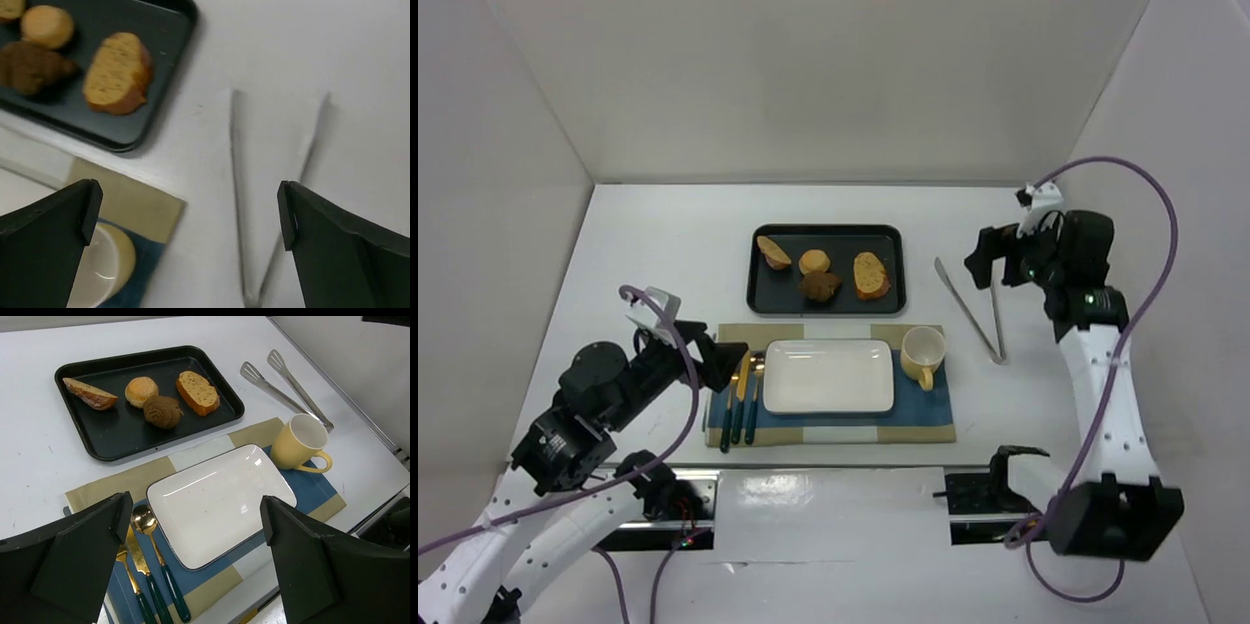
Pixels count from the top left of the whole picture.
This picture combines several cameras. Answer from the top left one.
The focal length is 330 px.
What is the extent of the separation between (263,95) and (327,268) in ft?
1.153

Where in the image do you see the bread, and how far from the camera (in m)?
(23, 67), 0.403 m

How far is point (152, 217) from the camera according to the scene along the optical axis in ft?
1.290

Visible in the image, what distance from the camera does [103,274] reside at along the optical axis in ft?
1.063

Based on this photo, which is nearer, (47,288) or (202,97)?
(47,288)

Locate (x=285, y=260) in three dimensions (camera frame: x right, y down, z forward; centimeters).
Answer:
(9.3, 12.2, 38.4)

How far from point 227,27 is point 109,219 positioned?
0.996 ft

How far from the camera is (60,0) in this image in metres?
0.483

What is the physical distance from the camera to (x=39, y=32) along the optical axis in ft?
1.406

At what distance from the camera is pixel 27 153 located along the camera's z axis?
0.419m

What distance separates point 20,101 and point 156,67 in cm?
19.4

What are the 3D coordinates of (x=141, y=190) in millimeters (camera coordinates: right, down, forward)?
(-78, 44, 402)

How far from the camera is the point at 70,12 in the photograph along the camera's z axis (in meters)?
0.477

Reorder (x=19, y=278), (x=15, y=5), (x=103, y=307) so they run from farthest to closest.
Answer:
(x=15, y=5)
(x=103, y=307)
(x=19, y=278)

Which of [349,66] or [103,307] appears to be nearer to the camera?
[103,307]

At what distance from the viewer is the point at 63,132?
1.399ft

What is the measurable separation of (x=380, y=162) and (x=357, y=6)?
0.733 feet

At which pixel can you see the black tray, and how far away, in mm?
[111, 7], 476 mm

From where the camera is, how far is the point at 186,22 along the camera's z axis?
1.515ft
